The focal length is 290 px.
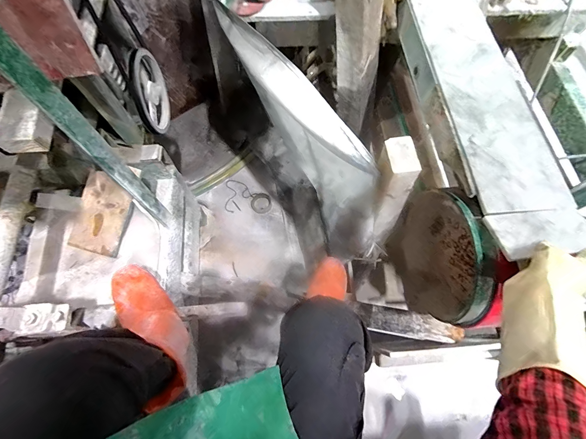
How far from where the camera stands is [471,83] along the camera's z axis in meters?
0.545

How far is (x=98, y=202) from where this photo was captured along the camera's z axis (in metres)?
0.753

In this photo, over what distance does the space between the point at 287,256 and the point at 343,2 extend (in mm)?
846

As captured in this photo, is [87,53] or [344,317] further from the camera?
[87,53]

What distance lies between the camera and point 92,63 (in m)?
0.517

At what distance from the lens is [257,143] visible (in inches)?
51.34

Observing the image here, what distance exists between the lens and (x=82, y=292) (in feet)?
2.381

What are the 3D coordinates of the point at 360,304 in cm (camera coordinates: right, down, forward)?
(18.3, 22.8, 77.1)

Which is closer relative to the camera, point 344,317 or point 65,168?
point 344,317

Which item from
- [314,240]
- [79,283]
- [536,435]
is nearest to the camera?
[536,435]

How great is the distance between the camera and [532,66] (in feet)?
3.383

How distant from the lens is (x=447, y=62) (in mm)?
564

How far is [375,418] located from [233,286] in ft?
2.297

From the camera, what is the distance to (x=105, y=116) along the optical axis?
67.7 centimetres

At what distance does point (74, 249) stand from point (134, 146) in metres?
0.314

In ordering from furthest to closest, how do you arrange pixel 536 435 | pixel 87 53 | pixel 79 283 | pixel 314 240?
pixel 314 240, pixel 79 283, pixel 87 53, pixel 536 435

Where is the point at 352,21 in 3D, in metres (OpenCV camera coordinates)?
(0.139, -0.463, 0.672)

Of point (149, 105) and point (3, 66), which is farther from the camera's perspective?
point (149, 105)

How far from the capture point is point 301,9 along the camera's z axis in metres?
0.710

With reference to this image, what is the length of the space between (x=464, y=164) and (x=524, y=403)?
13.83 inches

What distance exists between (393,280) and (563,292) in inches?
20.29

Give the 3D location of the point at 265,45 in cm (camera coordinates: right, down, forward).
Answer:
(-6.8, -42.3, 69.6)

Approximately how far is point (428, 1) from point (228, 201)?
0.963 meters
